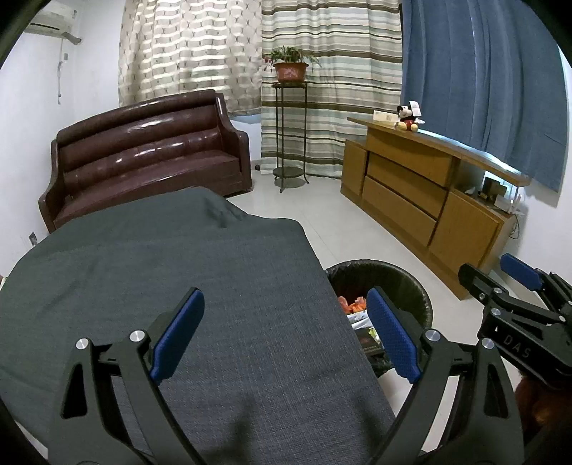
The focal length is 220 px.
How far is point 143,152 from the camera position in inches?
63.30

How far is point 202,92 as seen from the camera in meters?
1.762

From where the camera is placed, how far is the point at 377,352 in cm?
32.1

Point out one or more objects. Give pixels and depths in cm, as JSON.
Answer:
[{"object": "wooden sideboard", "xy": [422, 193], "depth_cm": 103.0}, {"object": "grey cloth-covered table", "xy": [161, 279], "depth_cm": 27.2}, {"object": "brown sofa", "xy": [143, 157], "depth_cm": 160.8}, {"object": "plant stand", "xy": [290, 136], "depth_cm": 202.3}]

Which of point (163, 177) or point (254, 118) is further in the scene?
point (254, 118)

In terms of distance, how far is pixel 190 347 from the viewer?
193 millimetres

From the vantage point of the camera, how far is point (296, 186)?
6.659 feet

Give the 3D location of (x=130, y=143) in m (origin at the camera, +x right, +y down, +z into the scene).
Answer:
(-1.462, -0.830, 1.563)

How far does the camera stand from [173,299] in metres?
0.245

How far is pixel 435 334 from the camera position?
65mm

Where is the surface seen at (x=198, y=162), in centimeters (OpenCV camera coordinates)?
(-73.6, -57.7, 167.1)

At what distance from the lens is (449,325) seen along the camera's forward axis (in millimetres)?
755

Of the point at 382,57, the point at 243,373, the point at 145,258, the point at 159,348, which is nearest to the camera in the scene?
the point at 159,348

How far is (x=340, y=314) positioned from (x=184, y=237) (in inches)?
11.06

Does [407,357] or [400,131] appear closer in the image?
[407,357]

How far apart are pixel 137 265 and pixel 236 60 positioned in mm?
2324

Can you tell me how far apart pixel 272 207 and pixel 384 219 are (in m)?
0.842

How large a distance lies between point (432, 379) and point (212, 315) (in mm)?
231
